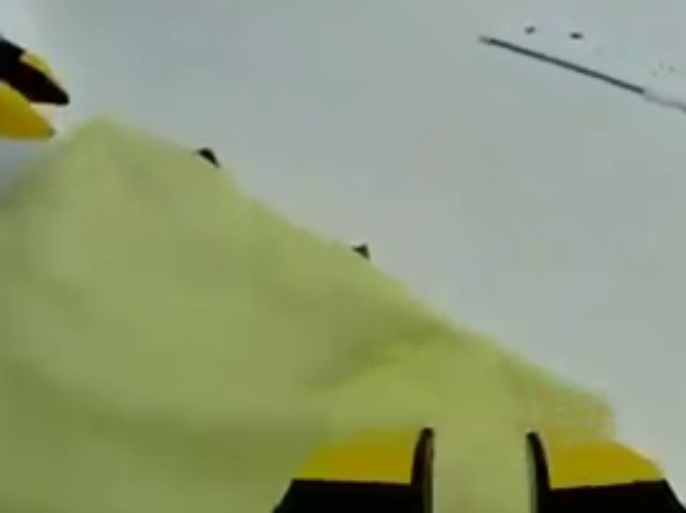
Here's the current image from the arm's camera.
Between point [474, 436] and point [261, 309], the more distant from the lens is point [261, 309].
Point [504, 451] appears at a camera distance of 146 mm.
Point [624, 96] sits 272 mm from the camera.
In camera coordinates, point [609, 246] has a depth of 204 mm.
